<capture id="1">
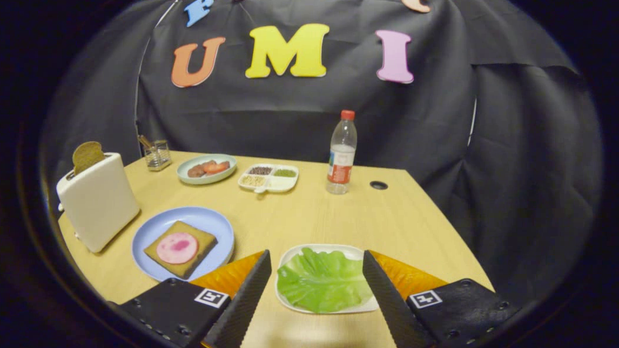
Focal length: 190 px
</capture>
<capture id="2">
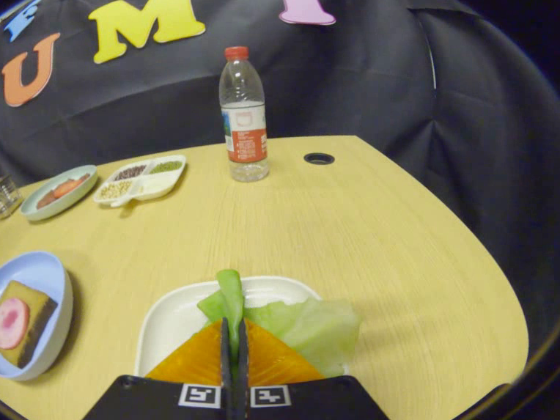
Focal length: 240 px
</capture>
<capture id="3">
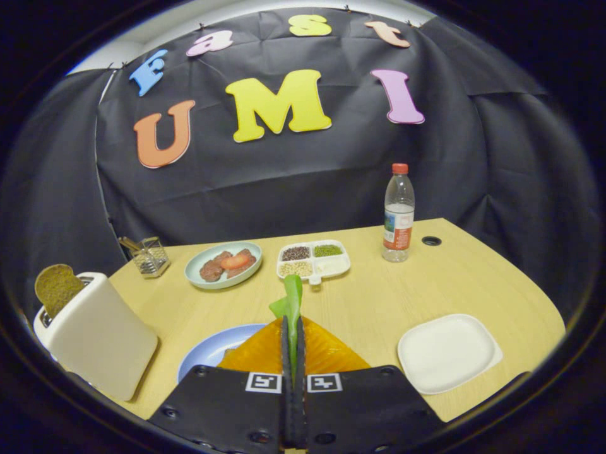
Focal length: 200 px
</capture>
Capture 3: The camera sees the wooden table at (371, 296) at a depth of 321 millimetres.
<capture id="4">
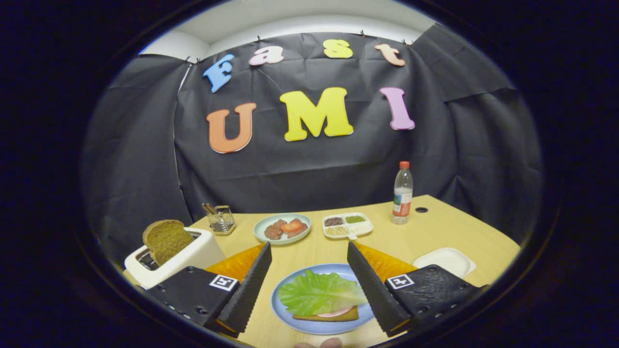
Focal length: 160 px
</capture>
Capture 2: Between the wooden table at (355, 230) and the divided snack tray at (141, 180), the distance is 358 millimetres.
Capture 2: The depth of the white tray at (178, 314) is 160 millimetres.
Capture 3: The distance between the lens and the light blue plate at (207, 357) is 199 millimetres.
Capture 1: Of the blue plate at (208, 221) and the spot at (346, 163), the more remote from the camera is the spot at (346, 163).
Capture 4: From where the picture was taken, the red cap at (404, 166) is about 418 millimetres away.
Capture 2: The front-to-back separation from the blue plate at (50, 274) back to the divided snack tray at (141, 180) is 204 millimetres.
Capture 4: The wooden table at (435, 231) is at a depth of 340 millimetres.
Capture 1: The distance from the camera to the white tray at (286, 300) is 186 millimetres.
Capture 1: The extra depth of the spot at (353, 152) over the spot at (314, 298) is 260 millimetres.
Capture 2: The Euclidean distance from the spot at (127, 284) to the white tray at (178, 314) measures 79 millimetres.
